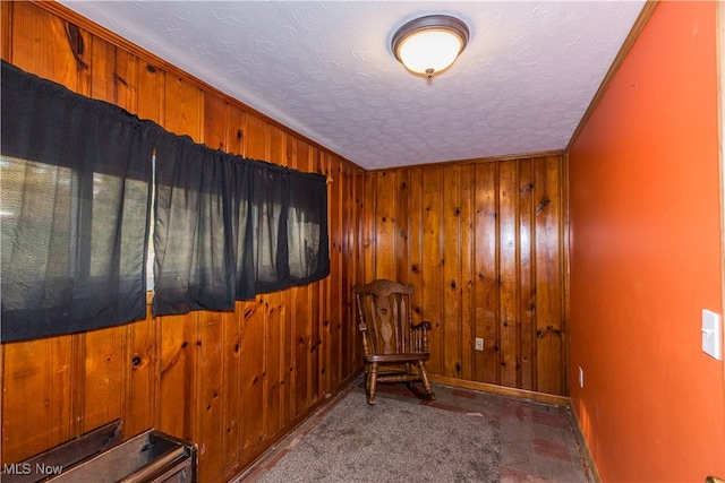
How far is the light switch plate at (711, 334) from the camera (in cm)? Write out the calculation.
Opposite edges: (710, 310), (711, 357)
Real size ≈ 12.5 cm
Size in pixels = √((711 - 710)² + (357 - 310)²) = 47 px
Focal length ≈ 330 px
Depth = focal length · real size / size in pixels = 330 · 12.5 / 47 = 87.8 cm
